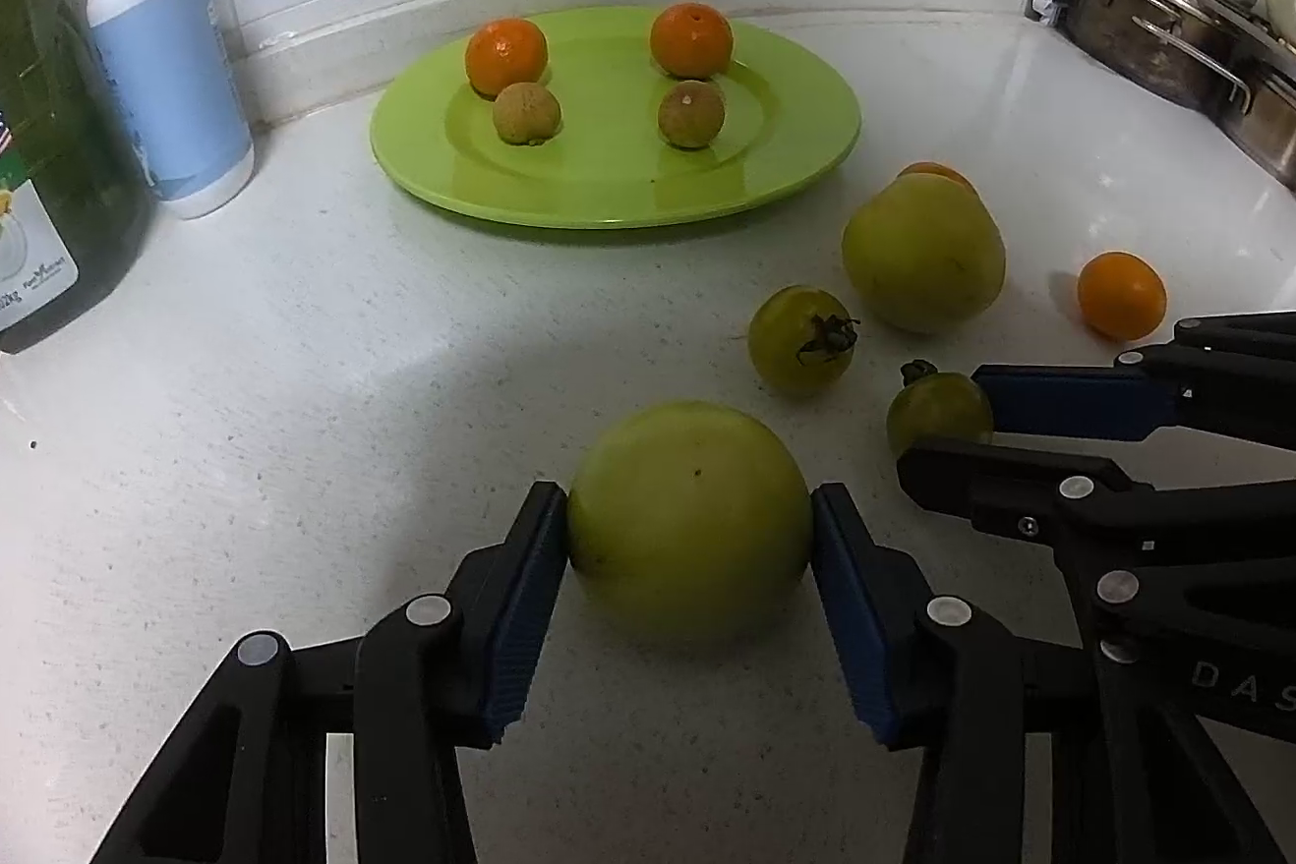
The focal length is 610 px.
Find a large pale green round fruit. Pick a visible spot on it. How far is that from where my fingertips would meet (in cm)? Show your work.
Where the fingertips would meet: at (686, 500), depth ≈ 13.1 cm
Large pale green round fruit: at (691, 520), depth ≈ 9.7 cm
Forward = object depth − fingertip depth = 9.7 − 13.1 = -3.4 cm
Right of the fingertips ≈ 0.1 cm
Down from the fingertips ≈ -0.6 cm
Straight-line distance = √(forward² + right² + down²) = √((-3.4)² + 0.1² + (-0.6)²) = 3.5 cm
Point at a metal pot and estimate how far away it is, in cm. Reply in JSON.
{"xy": [1139, 24], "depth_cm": 37.1}
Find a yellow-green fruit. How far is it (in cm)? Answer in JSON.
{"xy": [920, 250], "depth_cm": 15.8}
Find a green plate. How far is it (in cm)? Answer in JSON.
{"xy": [609, 174], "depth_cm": 22.8}
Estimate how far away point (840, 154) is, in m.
0.223
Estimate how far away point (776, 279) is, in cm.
20.1
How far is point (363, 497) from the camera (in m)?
0.138
